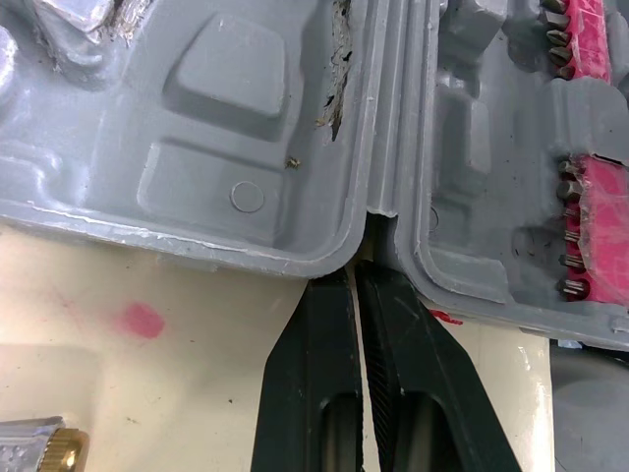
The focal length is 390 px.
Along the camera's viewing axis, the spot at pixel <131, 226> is 7 centimeters out.
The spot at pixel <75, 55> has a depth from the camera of 9 centimeters.
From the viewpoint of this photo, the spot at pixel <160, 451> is 10 centimeters away.
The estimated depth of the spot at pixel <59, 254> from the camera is 10 centimeters.
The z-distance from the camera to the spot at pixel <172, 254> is 7 centimeters.
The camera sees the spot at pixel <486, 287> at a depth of 9 centimeters.
